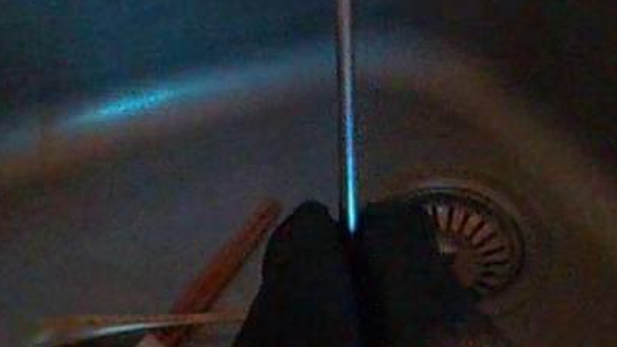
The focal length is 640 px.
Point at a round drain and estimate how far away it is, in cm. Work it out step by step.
Location: (482, 243)
Edges: (447, 188), (511, 286)
Span in the image = sqrt((511 - 447)^2 + (286 - 188)^2) = 117 px
Actual span: about 7.0 cm
Depth = focal length * actual span / span in the image = 640 * 7.0 / 117 = 38.3 cm
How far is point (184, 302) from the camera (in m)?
0.331
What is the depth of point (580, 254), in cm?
34.9
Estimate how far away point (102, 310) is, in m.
0.331
